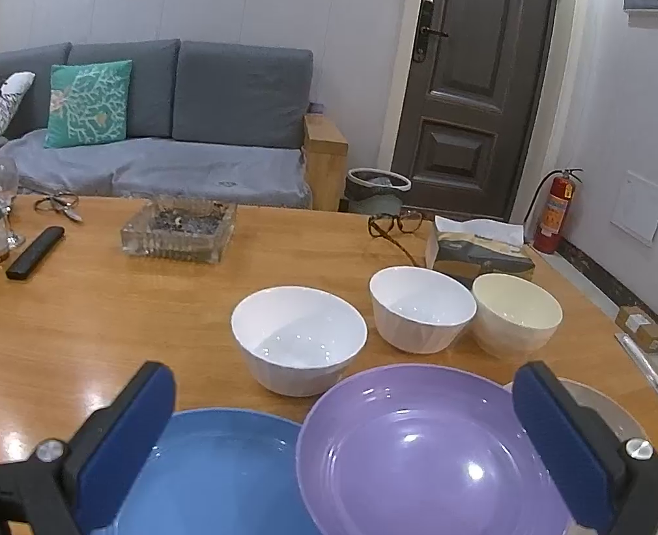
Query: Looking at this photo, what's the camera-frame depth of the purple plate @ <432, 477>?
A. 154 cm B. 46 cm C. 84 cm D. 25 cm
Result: D. 25 cm
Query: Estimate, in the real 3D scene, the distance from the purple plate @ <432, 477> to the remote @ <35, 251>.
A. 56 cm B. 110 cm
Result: A. 56 cm
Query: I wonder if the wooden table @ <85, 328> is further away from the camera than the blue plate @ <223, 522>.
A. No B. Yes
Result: B. Yes
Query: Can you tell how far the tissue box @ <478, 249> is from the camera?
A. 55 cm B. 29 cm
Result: A. 55 cm
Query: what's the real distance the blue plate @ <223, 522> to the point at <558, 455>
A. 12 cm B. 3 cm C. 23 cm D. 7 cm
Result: C. 23 cm
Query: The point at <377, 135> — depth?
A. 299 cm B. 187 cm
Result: B. 187 cm
